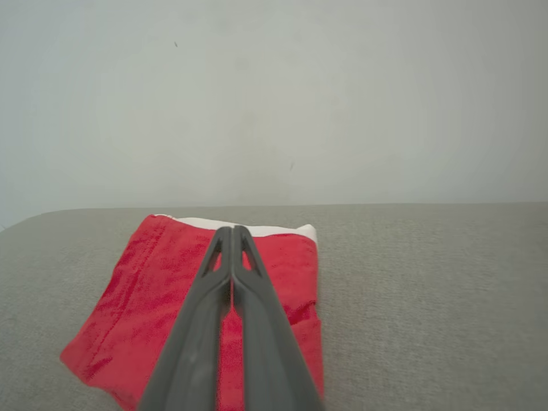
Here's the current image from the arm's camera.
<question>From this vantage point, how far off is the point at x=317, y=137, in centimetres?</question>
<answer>~52.0 cm.</answer>
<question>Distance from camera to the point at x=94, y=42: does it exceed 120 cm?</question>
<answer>No.</answer>
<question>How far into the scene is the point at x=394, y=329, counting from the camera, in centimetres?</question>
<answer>~18.9 cm.</answer>
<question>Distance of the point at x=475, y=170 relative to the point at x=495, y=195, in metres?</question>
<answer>~0.059 m.</answer>
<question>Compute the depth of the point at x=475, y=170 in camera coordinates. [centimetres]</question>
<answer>~49.1 cm.</answer>
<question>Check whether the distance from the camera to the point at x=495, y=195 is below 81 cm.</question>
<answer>Yes.</answer>
